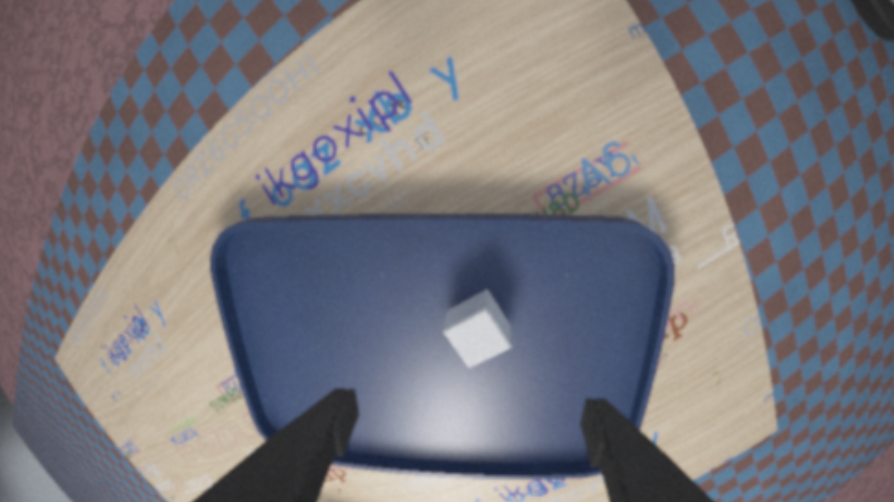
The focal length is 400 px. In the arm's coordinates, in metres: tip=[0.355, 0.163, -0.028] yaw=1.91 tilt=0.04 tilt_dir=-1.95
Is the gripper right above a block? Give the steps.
Block: pixel (477, 328)
Where the gripper would land: (478, 314)
Error right in the image ≈ 0.000 m
Error up in the image ≈ -0.007 m
Image right, in the arm's axes = (cos(yaw), sin(yaw)) = (cos(1.91), sin(1.91)) = (-0.333, 0.943)
Image up, in the arm's axes = (-sin(yaw), cos(yaw)) = (-0.943, -0.333)
Move = error right · image right + error up · image up = 0.000 · (-0.333, 0.943) + (-0.007) · (-0.943, -0.333) = (0.007, 0.002) m
Target = tip + move = (0.355, 0.163) + (0.007, 0.002) = (0.362, 0.165) m
Length of the move = √(0.007² + 0.002²) = 0.007 m
Lined up (within 0.02 m)? 0.007 < 0.02, so yes
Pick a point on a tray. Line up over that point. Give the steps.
Tray: pixel (400, 352)
Where the gripper would land: (478, 314)
Error right in the image ≈ -0.044 m
Error up in the image ≈ -0.038 m
Image right, in the arm's axes = (cos(yaw), sin(yaw)) = (cos(1.91), sin(1.91)) = (-0.333, 0.943)
Image up, in the arm's axes = (-sin(yaw), cos(yaw)) = (-0.943, -0.333)
Move = error right · image right + error up · image up = -0.044 · (-0.333, 0.943) + (-0.038) · (-0.943, -0.333) = (0.050, -0.029) m
Target = tip + move = (0.355, 0.163) + (0.050, -0.029) = (0.405, 0.134) m
Length of the move = √(0.050² + (-0.029)²) = 0.058 m
Already lined up (within 0.02 m)? 0.058 ≥ 0.02, so no
